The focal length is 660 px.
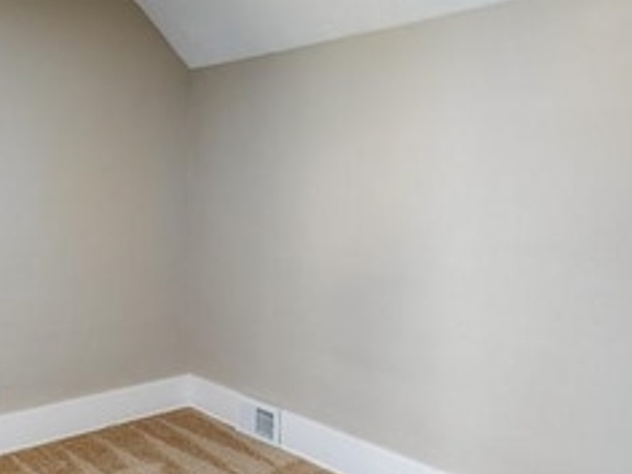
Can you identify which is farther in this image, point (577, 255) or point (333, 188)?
point (333, 188)

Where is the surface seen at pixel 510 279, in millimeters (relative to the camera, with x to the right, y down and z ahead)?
(665, 145, 2838)

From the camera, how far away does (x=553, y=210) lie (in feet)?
8.95

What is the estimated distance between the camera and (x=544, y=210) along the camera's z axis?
2.74 m

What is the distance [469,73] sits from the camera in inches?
112

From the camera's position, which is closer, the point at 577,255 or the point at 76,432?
the point at 577,255

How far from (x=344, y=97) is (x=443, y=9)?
23.1 inches

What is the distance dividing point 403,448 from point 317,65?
177cm

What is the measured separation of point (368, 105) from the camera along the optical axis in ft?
10.3

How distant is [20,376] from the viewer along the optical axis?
310cm

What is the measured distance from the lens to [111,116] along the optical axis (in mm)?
3433

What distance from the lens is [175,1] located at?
11.0ft

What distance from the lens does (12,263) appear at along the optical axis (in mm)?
3028

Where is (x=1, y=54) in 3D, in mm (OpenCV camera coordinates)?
(-1522, -888, 2886)

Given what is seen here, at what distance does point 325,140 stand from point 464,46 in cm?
76

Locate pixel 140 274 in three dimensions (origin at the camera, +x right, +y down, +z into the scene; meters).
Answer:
(-1.01, 0.21, 3.67)

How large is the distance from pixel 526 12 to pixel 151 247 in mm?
2166

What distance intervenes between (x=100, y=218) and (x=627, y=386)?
234 cm

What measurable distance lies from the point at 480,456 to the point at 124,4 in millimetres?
2719

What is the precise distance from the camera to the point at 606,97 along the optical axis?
2.58 meters
